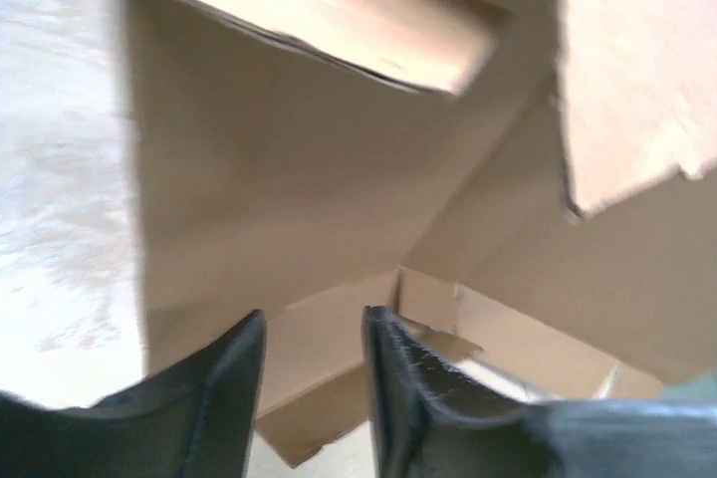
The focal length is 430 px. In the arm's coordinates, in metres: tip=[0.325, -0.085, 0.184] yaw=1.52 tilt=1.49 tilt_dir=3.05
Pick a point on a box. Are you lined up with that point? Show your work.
Box: pixel (350, 158)
Going straight down, the gripper lands at: (208, 422)
Offset right in the image ≈ 0.014 m
Offset up in the image ≈ 0.087 m
Image right, in the arm's axes = (cos(yaw), sin(yaw)) = (cos(1.52), sin(1.52)) = (0.051, 0.999)
Image up, in the arm's axes = (-sin(yaw), cos(yaw)) = (-0.999, 0.051)
Move = offset right × image right + offset up × image up = 0.014 × (0.051, 0.999) + 0.087 × (-0.999, 0.051) = (-0.086, 0.018) m
New position = tip + move = (0.325, -0.085) + (-0.086, 0.018) = (0.239, -0.067) m
Length of the move = √((-0.086)² + 0.018²) = 0.088 m
Lined up (within 0.02 m)? 0.088 ≥ 0.02, so no
